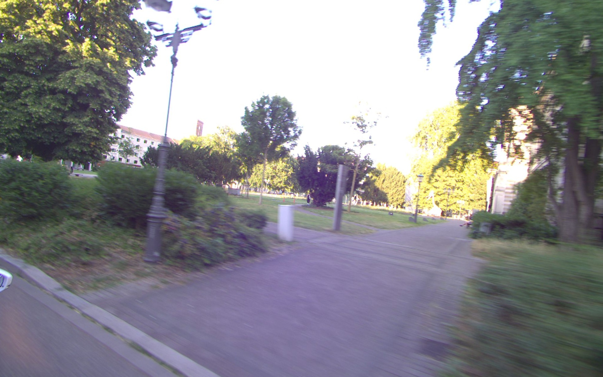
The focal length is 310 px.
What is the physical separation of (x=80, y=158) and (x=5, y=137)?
4.21m

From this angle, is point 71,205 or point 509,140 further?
point 509,140

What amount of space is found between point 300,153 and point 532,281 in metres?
26.7

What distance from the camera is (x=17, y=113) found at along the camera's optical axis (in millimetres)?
19748

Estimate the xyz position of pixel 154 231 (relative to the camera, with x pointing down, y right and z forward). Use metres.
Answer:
(0.51, -2.28, 4.77)

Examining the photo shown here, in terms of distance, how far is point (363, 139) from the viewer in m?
25.4

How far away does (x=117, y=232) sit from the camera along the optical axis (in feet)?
18.7

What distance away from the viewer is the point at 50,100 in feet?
67.8

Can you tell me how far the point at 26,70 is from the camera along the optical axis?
2015 cm

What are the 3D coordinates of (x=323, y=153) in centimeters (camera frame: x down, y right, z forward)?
(-401, 195, 2999)

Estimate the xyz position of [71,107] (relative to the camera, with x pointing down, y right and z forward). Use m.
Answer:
(-5.98, -16.18, 21.66)

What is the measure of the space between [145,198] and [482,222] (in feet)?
48.2

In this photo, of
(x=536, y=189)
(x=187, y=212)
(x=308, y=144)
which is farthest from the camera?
(x=308, y=144)

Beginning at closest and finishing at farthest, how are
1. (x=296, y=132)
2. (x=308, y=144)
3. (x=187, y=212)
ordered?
(x=187, y=212) → (x=296, y=132) → (x=308, y=144)

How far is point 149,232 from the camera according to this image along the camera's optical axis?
19.1 feet

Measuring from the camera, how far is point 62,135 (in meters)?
21.7

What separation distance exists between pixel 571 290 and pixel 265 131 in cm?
1913

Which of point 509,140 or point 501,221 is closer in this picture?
point 509,140

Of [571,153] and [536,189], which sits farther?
[536,189]

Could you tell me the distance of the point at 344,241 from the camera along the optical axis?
359 inches

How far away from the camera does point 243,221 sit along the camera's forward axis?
7.68m

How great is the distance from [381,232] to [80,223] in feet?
35.5

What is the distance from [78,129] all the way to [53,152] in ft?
9.20
